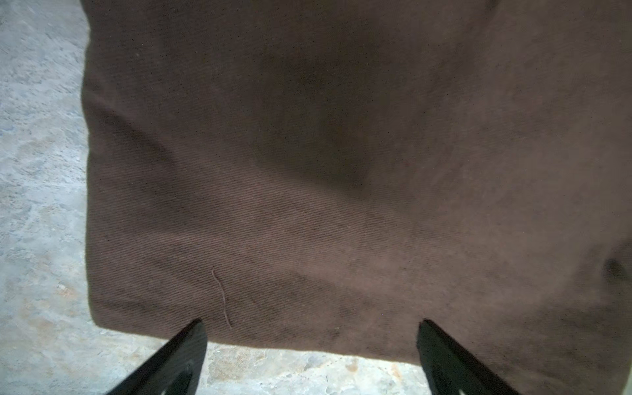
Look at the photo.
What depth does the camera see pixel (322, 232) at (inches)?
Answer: 5.9 in
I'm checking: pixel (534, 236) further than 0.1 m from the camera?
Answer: Yes
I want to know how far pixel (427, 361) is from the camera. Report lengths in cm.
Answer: 8.6 cm
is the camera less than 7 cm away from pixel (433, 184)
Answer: No
